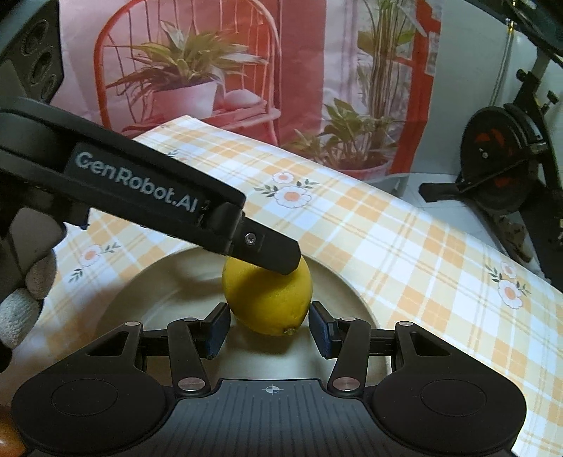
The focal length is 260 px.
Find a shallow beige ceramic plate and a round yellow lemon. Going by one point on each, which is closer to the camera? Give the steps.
Shallow beige ceramic plate: pixel (180, 286), depth: about 19.7 cm
Round yellow lemon: pixel (270, 302), depth: about 12.7 cm
Depths: 12.7 < 19.7
Closer: round yellow lemon
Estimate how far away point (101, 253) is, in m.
0.238
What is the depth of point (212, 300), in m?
0.195
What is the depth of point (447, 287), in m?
0.197
